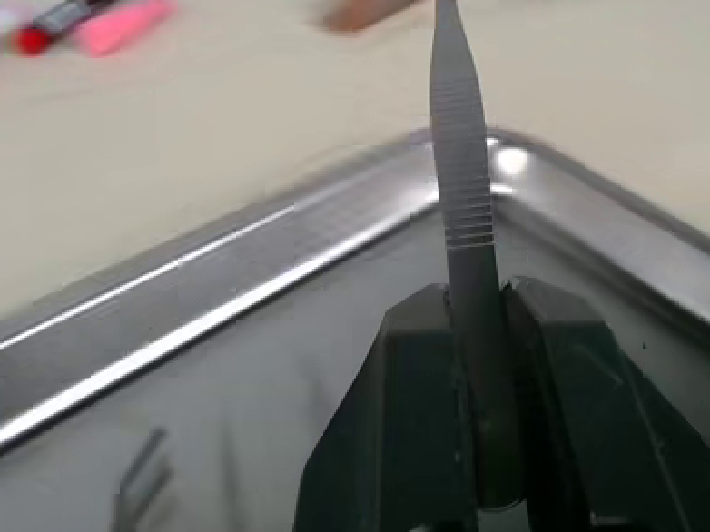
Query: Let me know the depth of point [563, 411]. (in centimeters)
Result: 7
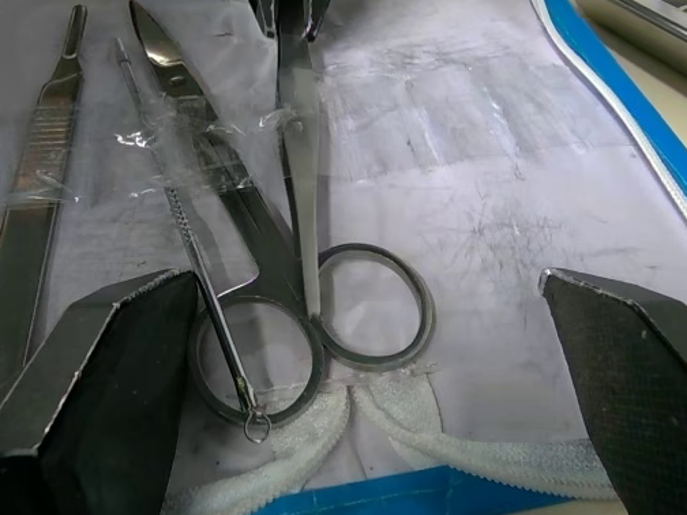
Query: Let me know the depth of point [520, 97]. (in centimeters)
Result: 14
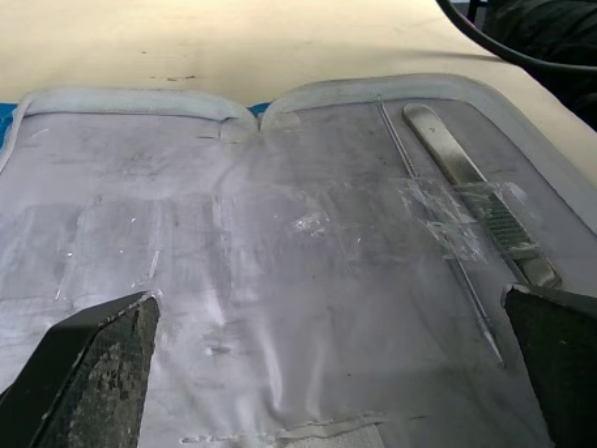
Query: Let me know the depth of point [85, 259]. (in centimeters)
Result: 14
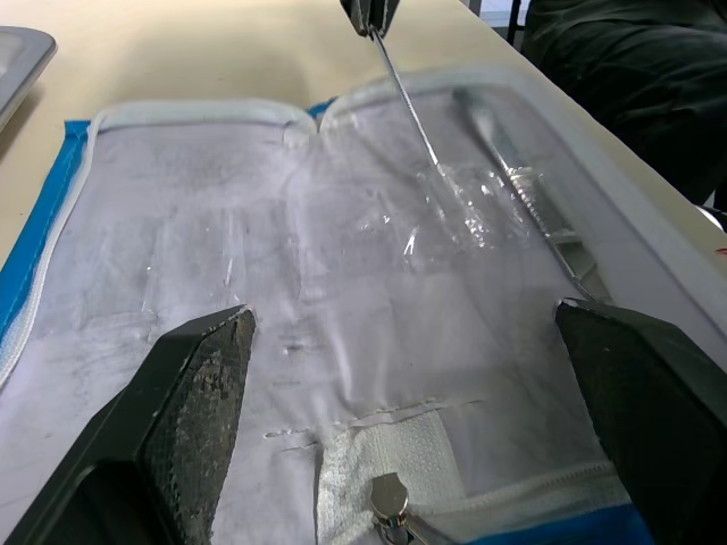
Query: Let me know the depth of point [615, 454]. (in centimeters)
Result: 7
